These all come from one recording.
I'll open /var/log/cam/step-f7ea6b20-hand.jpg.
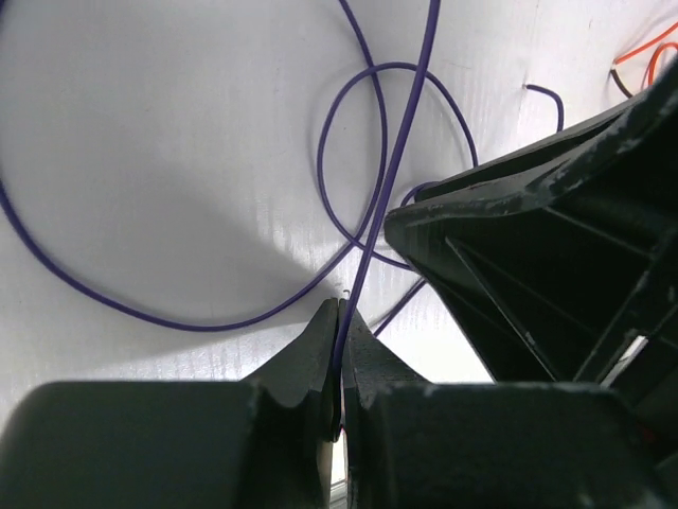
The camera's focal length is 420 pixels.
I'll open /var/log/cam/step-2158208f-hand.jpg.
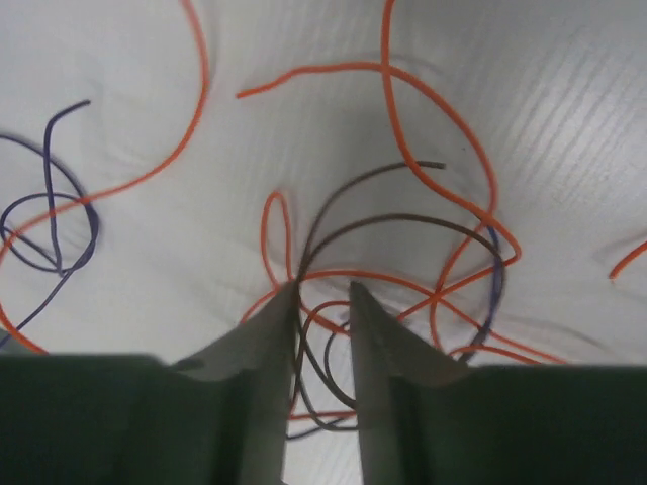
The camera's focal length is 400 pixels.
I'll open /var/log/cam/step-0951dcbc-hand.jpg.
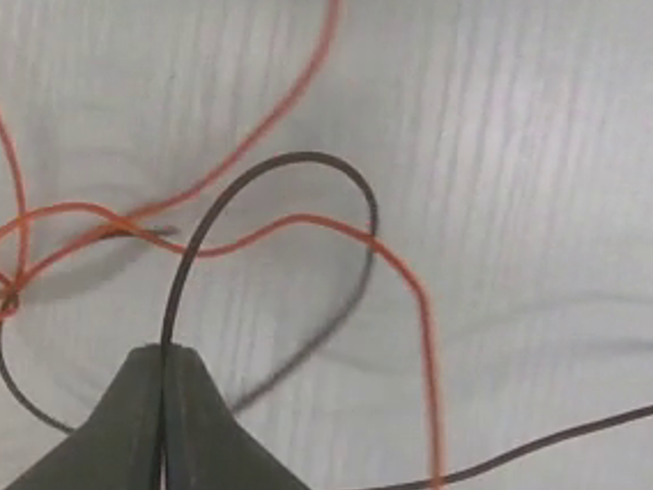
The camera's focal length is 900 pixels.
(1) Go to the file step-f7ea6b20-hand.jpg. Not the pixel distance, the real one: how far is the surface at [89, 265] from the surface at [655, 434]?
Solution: 5.2 inches
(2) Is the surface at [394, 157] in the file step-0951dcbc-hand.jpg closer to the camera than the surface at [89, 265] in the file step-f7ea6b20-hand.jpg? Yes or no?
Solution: no
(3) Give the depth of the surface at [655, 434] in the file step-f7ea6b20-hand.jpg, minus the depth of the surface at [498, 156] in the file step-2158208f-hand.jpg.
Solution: -1.9 inches
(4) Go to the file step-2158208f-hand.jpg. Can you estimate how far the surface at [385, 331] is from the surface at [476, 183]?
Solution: 2.3 inches
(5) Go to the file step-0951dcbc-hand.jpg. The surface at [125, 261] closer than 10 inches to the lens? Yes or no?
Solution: yes
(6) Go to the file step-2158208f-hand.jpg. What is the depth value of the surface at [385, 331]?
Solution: 4.0 inches
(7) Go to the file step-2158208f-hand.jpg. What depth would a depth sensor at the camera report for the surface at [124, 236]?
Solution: 7.1 inches
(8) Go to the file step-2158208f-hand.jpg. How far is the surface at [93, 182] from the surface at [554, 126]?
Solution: 7.0 inches
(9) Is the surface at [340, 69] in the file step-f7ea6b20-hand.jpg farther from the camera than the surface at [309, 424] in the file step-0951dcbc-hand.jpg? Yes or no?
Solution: no
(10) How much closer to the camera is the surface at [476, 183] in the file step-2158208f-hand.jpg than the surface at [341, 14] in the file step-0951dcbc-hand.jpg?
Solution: 3.1 inches
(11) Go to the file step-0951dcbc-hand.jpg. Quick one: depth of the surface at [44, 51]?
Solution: 8.2 inches
